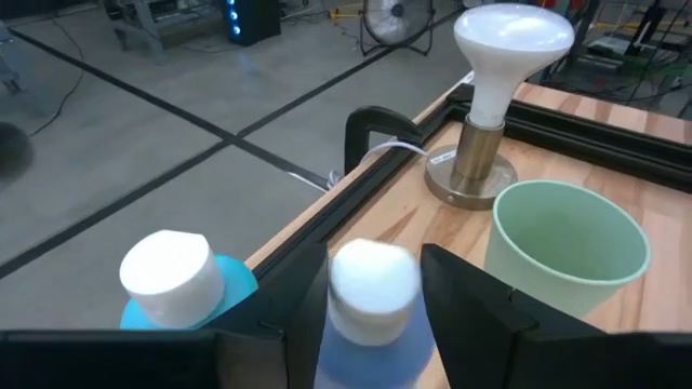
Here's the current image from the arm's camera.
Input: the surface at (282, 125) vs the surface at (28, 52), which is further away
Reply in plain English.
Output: I'd go with the surface at (28, 52).
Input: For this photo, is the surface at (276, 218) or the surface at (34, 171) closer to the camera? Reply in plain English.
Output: The surface at (276, 218), by the look of it.
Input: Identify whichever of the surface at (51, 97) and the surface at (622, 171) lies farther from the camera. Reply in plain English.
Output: Farther: the surface at (51, 97)
